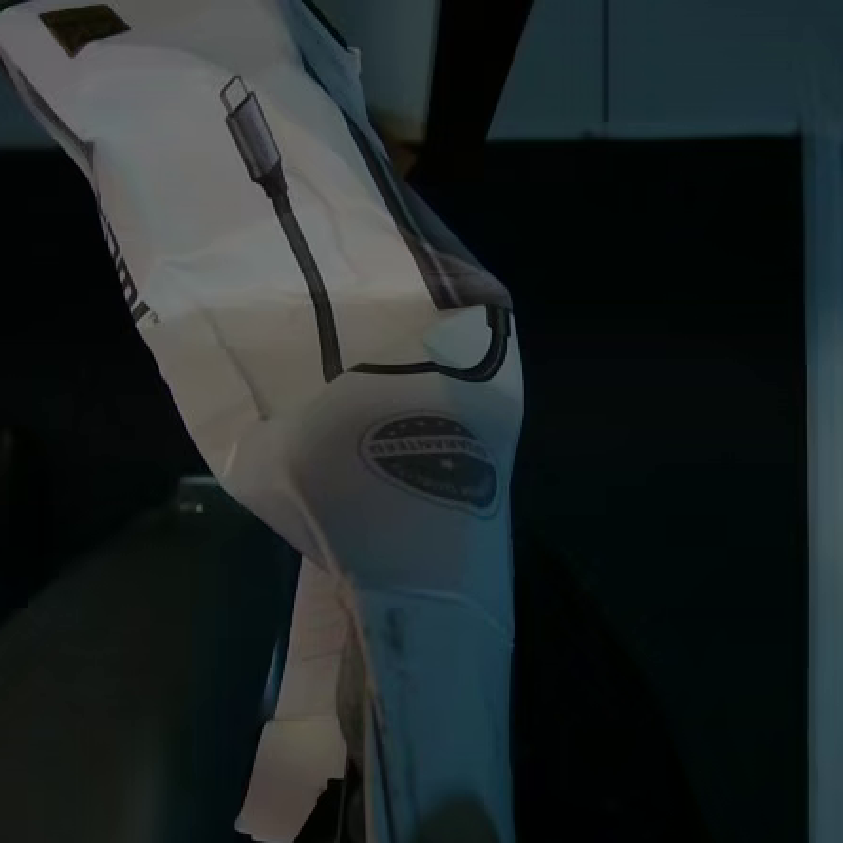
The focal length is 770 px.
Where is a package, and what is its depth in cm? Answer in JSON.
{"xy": [329, 337], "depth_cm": 10.6}
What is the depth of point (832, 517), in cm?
64.9
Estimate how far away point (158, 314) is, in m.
0.11
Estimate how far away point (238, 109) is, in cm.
11.7
